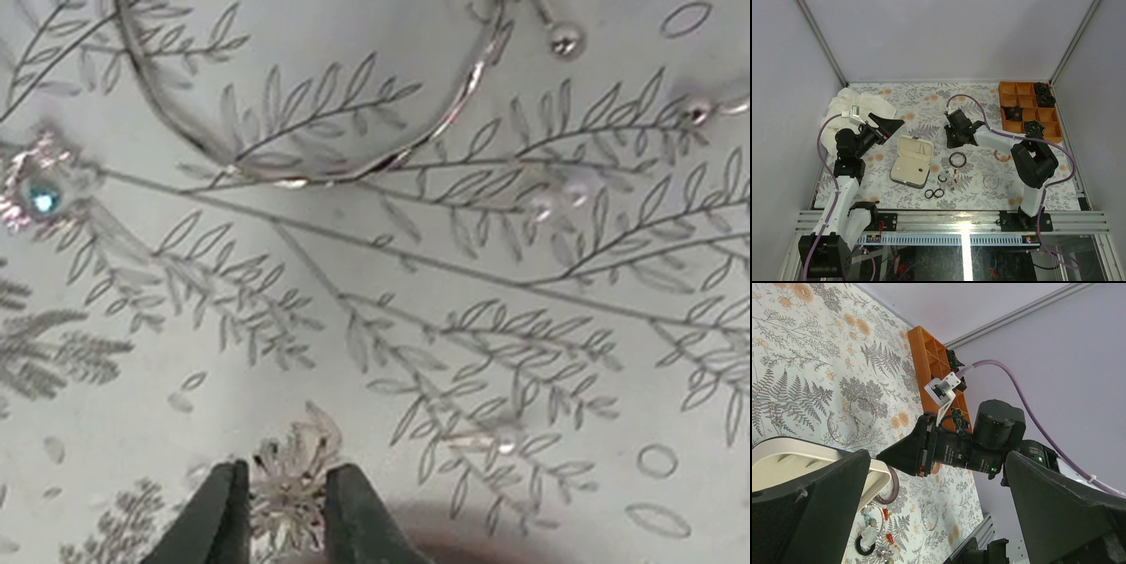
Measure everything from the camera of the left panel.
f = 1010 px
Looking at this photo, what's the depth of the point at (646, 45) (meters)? 0.16 m
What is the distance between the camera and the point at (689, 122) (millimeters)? 161 mm
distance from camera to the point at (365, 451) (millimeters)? 185 mm
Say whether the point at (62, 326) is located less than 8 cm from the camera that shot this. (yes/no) no
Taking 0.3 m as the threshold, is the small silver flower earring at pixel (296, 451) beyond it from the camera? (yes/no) no
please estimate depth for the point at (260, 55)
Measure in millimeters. 172 mm
